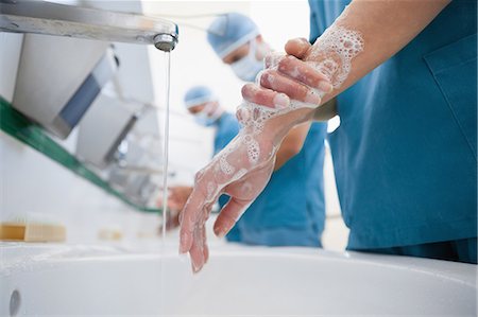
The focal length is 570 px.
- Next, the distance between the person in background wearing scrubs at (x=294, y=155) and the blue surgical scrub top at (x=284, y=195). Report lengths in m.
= 0.19
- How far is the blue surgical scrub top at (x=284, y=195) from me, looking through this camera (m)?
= 2.12
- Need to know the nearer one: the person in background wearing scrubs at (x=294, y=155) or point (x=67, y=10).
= point (x=67, y=10)
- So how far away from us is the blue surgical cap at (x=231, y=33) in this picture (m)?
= 2.20
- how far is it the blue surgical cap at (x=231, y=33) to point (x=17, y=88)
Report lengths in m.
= 0.92
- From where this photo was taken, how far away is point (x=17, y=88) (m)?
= 1.52
